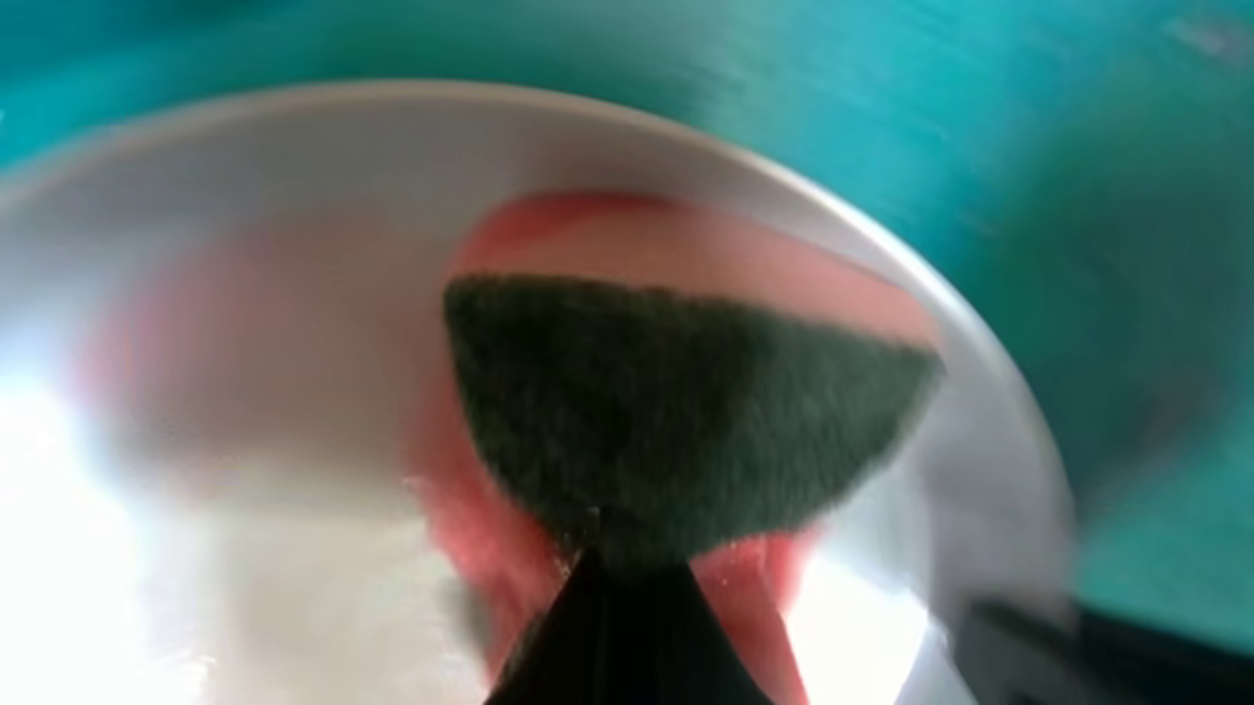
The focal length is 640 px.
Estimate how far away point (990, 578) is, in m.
0.121
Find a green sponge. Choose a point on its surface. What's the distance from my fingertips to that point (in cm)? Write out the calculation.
Where the fingertips would meet: pixel (623, 579), depth ≈ 9.5 cm
Green sponge: pixel (680, 418), depth ≈ 9.9 cm
Ahead = object depth − fingertip depth = 9.9 − 9.5 = 0.4 cm
Right of the fingertips ≈ 0.9 cm
Down from the fingertips ≈ -2.4 cm
Distance = √(ahead² + right² + down²) = √(0.4² + 0.9² + (-2.4)²) = 2.6 cm
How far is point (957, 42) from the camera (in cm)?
8.9
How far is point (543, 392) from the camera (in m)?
0.097
